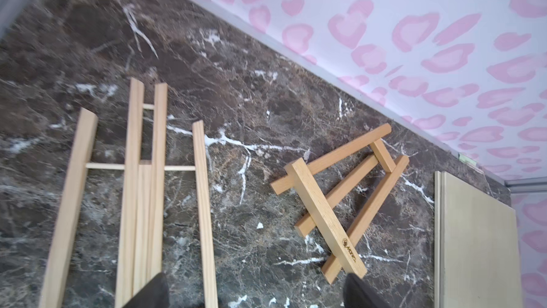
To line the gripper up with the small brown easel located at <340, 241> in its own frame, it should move 12.4 centimeters to the right and 13.7 centimeters down.
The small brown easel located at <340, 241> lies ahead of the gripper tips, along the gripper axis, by 15.9 centimeters.
